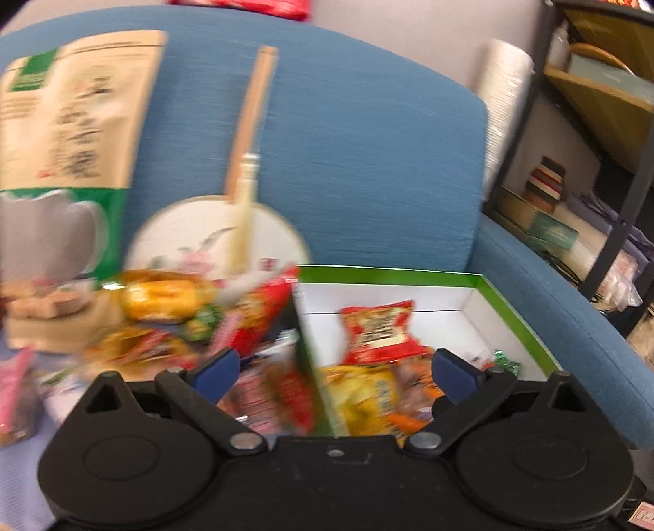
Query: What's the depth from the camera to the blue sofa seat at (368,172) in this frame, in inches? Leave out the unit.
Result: 12.5
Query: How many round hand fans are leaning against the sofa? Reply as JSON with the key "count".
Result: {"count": 1}
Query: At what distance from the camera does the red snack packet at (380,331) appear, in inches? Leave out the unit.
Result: 11.6
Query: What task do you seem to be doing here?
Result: You seem to be packing snack packets into a box or taking them out of it.
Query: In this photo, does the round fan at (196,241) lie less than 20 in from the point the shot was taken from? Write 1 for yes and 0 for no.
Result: 1
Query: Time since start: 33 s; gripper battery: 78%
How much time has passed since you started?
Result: 33 seconds have passed since the start.
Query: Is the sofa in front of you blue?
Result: Yes, it's blue.
